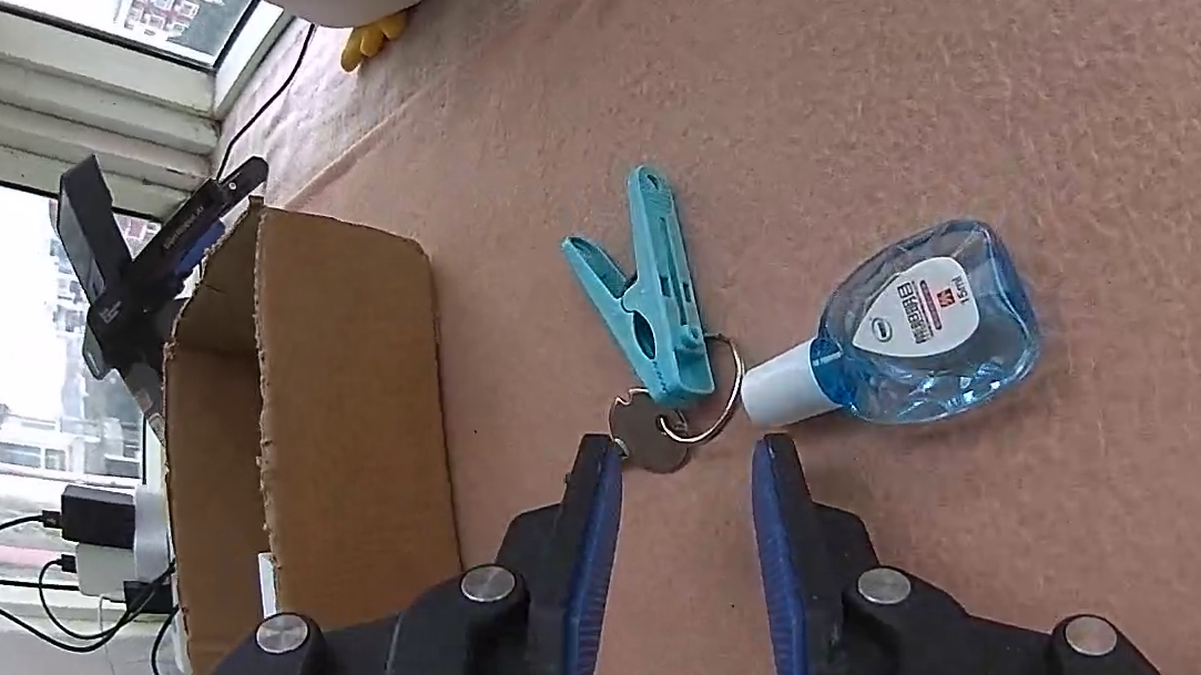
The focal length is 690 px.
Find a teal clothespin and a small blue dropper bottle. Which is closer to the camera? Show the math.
Teal clothespin: at (653, 315), depth ≈ 14.2 cm
Small blue dropper bottle: at (930, 330), depth ≈ 10.2 cm
Comparison: 10.2 < 14.2
Closer: small blue dropper bottle
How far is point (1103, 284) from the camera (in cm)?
10.0
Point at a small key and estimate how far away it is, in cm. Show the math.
Location: (634, 420)
Edge pixels: (627, 391), (674, 471)
Size in the image = √((674 − 627)² + (471 − 391)²) = 93 px
True size ≈ 2.1 cm
Depth = focal length × true size ÷ size in the image = 690 × 2.1 ÷ 93 = 15.6 cm
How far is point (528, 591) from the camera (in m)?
0.08
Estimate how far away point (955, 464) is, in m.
0.11
